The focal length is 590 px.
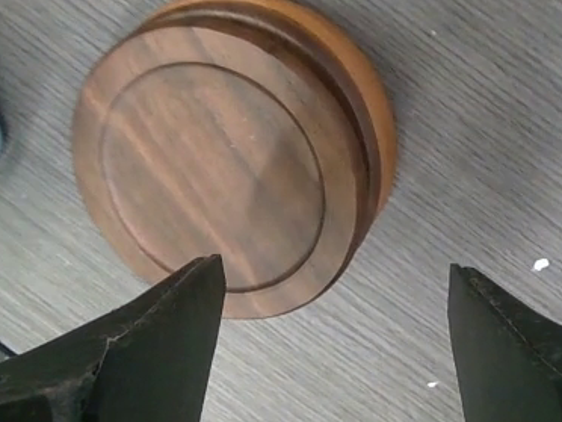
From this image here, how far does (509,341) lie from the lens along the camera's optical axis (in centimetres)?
9.1

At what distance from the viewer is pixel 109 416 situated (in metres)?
0.083

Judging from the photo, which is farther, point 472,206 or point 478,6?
point 472,206

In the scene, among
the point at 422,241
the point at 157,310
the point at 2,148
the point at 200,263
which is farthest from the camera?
the point at 2,148

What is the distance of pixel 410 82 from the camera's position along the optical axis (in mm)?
168

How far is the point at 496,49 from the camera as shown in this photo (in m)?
0.155

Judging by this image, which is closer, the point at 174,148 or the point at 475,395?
the point at 475,395

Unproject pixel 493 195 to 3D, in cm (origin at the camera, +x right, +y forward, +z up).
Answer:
(6.4, 17.2, 0.5)

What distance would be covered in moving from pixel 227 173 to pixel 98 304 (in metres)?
0.116

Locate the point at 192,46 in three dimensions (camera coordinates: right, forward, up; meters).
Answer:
(-0.022, 0.153, 0.042)

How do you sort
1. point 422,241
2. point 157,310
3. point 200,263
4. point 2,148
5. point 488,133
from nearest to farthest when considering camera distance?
1. point 157,310
2. point 200,263
3. point 488,133
4. point 422,241
5. point 2,148

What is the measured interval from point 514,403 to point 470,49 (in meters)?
0.102

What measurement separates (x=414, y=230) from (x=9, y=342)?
19.9 centimetres

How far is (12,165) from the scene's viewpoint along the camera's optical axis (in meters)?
0.237

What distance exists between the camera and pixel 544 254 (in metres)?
0.174

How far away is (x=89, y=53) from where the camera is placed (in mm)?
203

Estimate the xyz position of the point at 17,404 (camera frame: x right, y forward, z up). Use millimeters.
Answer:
(-26, 61, -19)

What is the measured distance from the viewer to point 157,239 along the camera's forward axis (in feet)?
0.604

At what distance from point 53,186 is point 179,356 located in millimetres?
141

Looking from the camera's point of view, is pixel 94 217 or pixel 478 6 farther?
pixel 94 217

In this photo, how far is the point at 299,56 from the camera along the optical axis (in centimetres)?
14.9

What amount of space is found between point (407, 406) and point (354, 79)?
0.126m

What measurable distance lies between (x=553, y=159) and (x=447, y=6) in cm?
5.2
